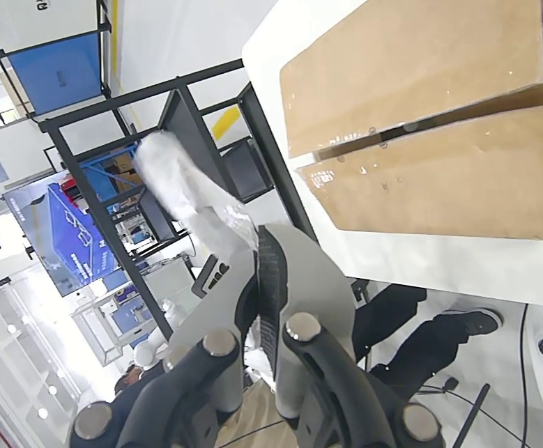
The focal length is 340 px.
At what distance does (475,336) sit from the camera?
1490mm

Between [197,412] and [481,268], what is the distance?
23.37 inches

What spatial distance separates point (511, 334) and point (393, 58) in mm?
1496

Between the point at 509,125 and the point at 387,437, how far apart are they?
259 millimetres

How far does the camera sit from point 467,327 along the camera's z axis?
136.6 cm

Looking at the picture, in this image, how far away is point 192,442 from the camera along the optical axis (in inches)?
2.73

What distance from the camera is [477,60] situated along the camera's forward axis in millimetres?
231

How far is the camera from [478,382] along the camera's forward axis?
5.067 ft

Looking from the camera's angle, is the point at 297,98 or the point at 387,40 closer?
the point at 387,40

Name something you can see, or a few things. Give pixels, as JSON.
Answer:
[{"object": "tape strip", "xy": [183, 184]}]

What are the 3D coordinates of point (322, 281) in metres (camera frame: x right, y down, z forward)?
(0.015, 0.018, 0.098)

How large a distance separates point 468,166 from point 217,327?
0.283 m

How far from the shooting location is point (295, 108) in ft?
1.499

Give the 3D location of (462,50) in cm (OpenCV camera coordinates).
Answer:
(14.1, -12.8, 24.0)

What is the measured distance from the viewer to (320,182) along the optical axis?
48.4 cm

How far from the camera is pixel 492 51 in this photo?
0.724ft

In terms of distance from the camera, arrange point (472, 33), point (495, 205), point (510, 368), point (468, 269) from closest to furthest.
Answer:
point (472, 33) < point (495, 205) < point (468, 269) < point (510, 368)

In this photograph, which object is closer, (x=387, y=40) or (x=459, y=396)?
(x=387, y=40)
